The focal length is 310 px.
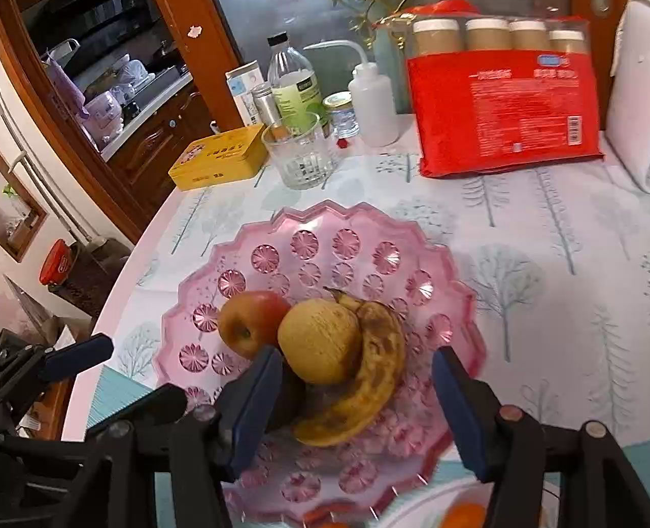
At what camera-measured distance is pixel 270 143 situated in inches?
15.01

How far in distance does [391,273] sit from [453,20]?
0.303 meters

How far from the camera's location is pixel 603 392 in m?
0.174

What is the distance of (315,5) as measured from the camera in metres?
0.400

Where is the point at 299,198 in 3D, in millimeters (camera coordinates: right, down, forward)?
(-36, -92, 427)

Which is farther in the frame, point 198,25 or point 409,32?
point 198,25

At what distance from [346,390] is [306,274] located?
0.130 metres

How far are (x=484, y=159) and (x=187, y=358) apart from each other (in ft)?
1.294

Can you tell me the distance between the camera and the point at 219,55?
48.1cm

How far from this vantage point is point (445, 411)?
92 millimetres

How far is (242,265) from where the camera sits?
314mm

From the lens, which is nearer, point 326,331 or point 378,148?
point 326,331

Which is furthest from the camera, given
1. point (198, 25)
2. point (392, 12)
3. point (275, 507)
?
point (198, 25)

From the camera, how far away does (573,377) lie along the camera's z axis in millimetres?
194

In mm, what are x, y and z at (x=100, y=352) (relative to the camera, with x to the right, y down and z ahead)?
(-151, 57, 161)

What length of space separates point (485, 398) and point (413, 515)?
0.186 meters

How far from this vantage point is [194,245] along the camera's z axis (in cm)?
43.7

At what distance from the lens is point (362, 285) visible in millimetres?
291

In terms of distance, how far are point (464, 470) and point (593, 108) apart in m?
0.464

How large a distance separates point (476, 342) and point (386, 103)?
359mm

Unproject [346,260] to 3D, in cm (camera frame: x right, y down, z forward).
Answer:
(2.1, -0.3, 29.9)

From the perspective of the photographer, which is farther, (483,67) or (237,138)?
(237,138)

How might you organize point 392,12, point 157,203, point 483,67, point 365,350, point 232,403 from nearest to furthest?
1. point 232,403
2. point 365,350
3. point 483,67
4. point 392,12
5. point 157,203
